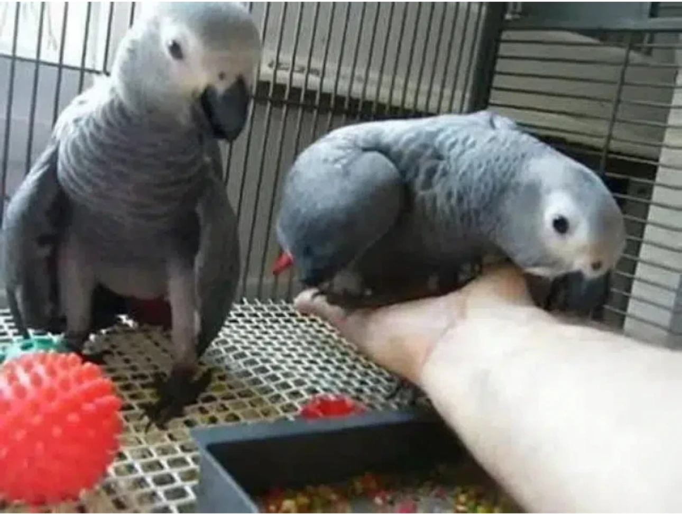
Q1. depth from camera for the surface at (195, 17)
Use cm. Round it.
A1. 80 centimeters.

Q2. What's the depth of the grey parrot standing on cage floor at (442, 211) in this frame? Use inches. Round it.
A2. It's about 38 inches away.

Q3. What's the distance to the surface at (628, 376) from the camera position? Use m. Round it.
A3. Estimated at 0.76 meters.

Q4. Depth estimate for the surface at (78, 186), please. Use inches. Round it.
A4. Close to 34 inches.

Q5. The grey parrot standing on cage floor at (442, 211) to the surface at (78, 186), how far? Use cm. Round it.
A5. It comes to 26 centimeters.

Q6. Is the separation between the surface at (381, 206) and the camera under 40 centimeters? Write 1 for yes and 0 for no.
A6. 0

